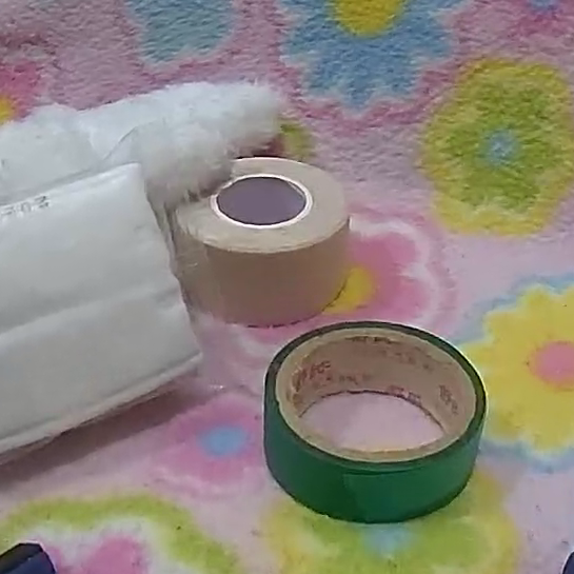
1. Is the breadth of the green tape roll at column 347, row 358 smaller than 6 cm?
Yes.
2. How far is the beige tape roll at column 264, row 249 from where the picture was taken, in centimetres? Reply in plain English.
Depth: 19.8 cm.
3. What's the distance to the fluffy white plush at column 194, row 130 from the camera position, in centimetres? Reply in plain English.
Roughly 20.8 cm from the viewpoint.
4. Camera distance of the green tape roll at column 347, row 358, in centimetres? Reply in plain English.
Around 18.4 cm.
